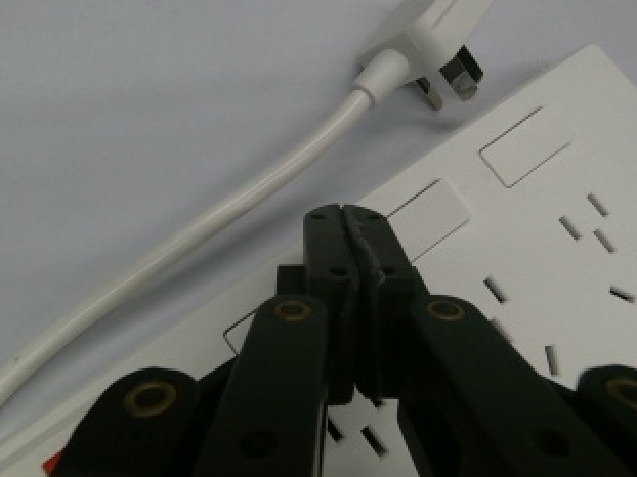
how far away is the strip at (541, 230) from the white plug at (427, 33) 2.6 inches
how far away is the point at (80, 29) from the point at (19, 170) 2.1 inches
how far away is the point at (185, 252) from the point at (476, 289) 3.2 inches
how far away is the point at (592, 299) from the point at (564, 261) 0.5 inches
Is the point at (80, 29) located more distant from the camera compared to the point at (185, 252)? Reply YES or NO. YES
